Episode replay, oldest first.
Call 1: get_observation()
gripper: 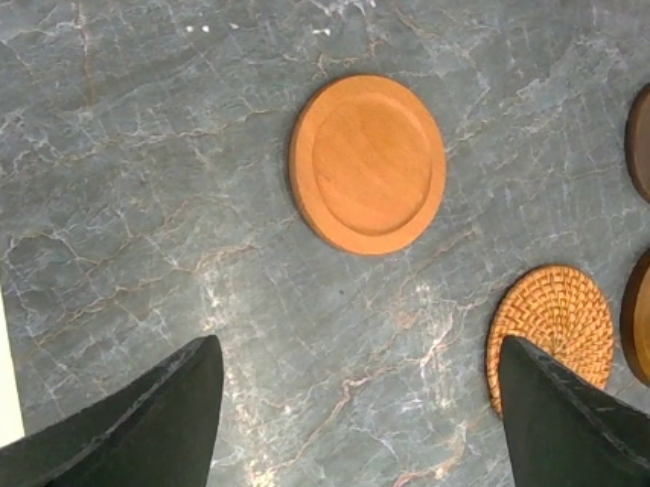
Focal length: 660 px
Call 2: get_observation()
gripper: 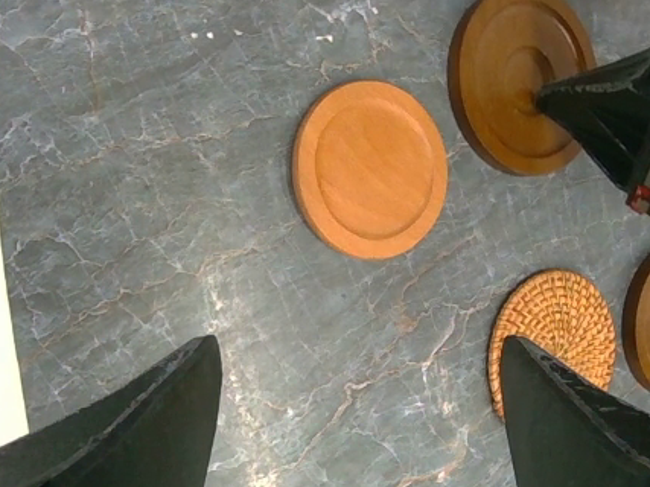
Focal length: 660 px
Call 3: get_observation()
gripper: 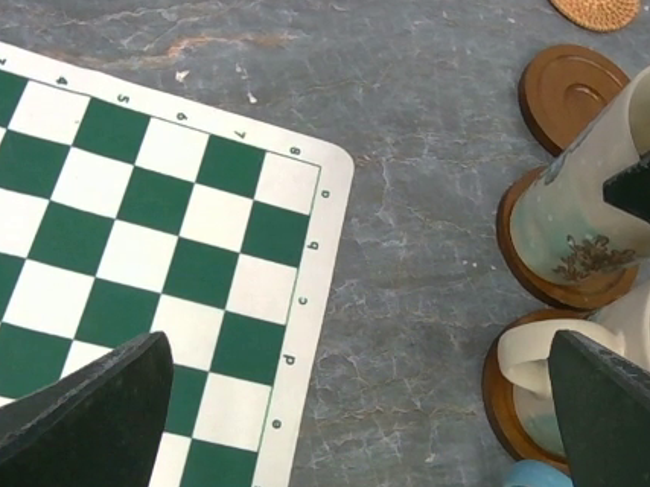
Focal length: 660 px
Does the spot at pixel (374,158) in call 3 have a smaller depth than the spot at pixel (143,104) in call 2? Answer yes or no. no
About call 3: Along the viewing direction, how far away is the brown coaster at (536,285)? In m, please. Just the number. 0.433
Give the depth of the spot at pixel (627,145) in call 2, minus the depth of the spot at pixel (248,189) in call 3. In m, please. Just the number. -0.087
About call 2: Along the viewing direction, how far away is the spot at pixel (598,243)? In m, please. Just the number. 0.421
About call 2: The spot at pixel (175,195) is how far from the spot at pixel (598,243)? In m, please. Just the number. 0.275
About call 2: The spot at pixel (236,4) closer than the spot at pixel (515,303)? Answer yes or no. yes
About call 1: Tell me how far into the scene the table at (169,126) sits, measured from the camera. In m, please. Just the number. 0.293
